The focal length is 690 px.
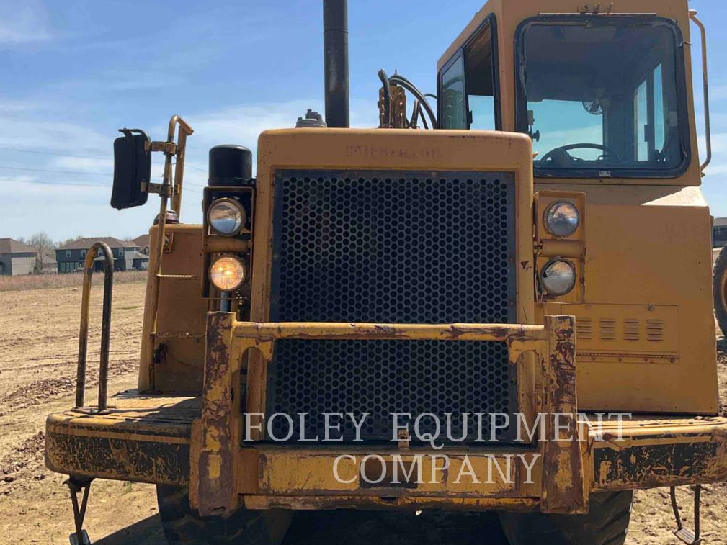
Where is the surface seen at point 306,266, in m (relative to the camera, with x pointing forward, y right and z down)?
(2.96, -0.24, -0.03)

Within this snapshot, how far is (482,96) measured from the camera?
13.7 ft

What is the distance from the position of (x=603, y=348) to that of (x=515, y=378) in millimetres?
770

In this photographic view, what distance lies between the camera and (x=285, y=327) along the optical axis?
258 centimetres

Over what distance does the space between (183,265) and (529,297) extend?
1.90 m

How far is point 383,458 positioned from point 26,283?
48.5m

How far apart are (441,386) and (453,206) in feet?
2.48

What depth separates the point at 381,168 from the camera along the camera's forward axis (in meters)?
2.96

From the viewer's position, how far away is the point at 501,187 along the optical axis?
2.93 m

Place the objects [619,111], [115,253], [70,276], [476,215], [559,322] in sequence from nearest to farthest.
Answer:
1. [559,322]
2. [476,215]
3. [619,111]
4. [70,276]
5. [115,253]

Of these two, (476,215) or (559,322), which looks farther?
(476,215)

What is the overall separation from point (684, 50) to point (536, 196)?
1497 mm

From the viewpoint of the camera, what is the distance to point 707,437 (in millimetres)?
2609

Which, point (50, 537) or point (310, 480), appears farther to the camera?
point (50, 537)

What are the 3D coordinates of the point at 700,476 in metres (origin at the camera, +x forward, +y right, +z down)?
(2.60, 1.30, 0.79)

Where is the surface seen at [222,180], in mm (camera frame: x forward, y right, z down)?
(3066, -612, -404)

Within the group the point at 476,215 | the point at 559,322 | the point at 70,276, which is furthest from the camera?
the point at 70,276

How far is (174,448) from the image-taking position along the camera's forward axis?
8.90 ft

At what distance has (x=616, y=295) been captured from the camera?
3.29 meters

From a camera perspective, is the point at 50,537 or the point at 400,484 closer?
the point at 400,484

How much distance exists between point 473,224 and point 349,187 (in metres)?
0.55

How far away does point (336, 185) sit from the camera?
9.78 ft

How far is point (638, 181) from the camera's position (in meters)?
3.61
